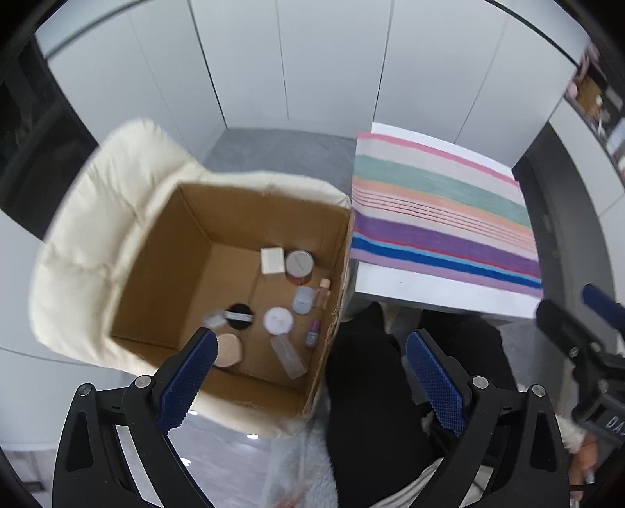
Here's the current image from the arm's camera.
Q: Locate a round tin and estimate the distance from the camera (millimetres).
A: <299, 264>, 453 mm
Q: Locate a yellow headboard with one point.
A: Yellow headboard not visible.
Q: Give a pixel on a beige compact, and its distance along the optical axis in millimetres.
A: <228, 349>, 420 mm
Q: What's the z-distance of the white square box from the camera, in millimetres? Number only.
A: 460
